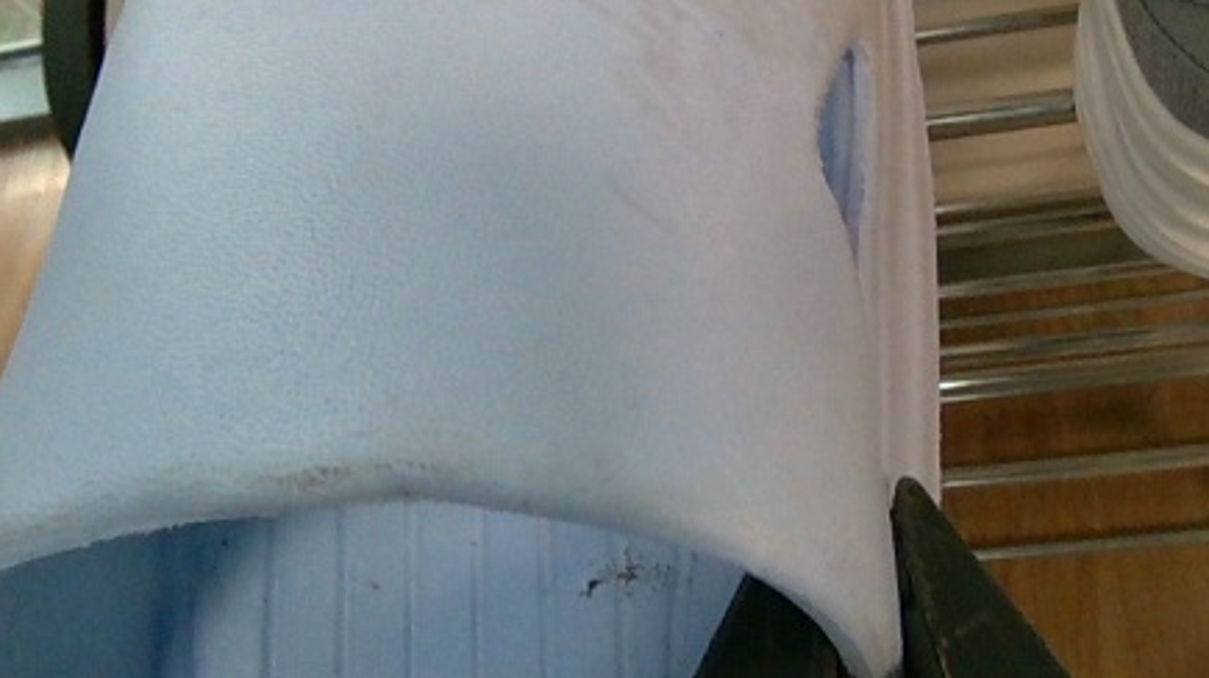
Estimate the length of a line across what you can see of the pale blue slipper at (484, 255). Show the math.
Real size ≈ 8.2 cm
Edges: (48, 255), (932, 255)
Size in pixels = 932 − 48 = 884 px
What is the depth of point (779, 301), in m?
0.083
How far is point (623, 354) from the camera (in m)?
0.074
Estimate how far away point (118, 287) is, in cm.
7.9
